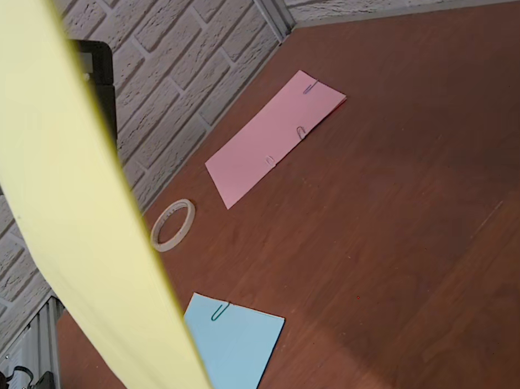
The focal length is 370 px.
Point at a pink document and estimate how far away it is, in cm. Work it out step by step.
Pixel: (304, 101)
Edges: (216, 185), (323, 84)
Apparent size = √((323 - 216)² + (185 - 84)²) = 147 px
Real size ≈ 20.8 cm
Distance = focal length × real size / apparent size = 370 × 20.8 / 147 = 52.4 cm
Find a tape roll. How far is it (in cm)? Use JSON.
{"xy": [178, 204], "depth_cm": 62.4}
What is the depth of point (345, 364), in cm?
30.0
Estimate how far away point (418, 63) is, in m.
0.43
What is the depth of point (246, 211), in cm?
49.8
